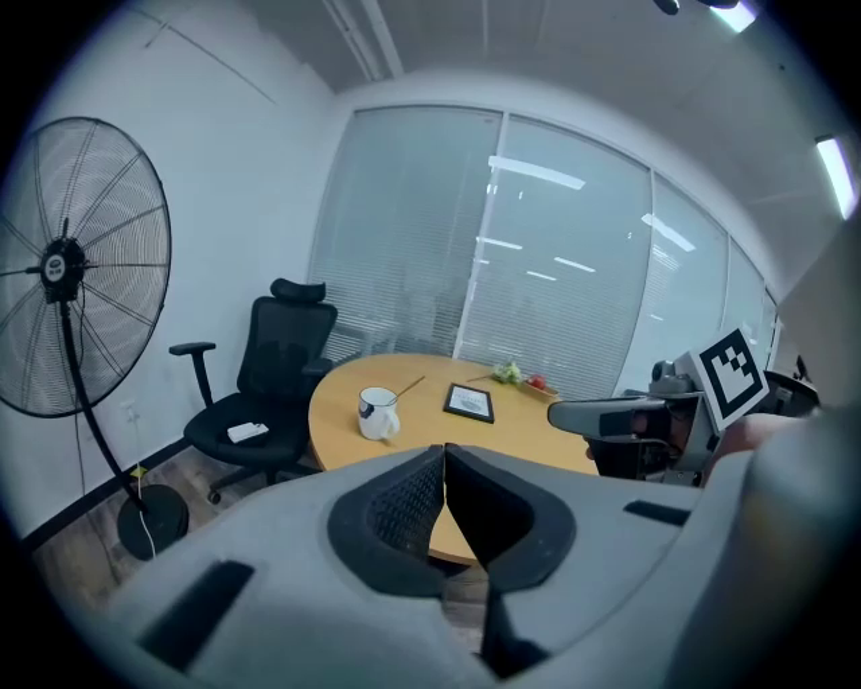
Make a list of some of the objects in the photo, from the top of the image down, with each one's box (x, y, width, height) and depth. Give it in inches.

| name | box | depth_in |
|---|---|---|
| black office chair | [170, 279, 168, 224] | 35.7 |
| wooden tray | [518, 382, 42, 22] | 29.7 |
| white mug | [359, 388, 41, 52] | 14.6 |

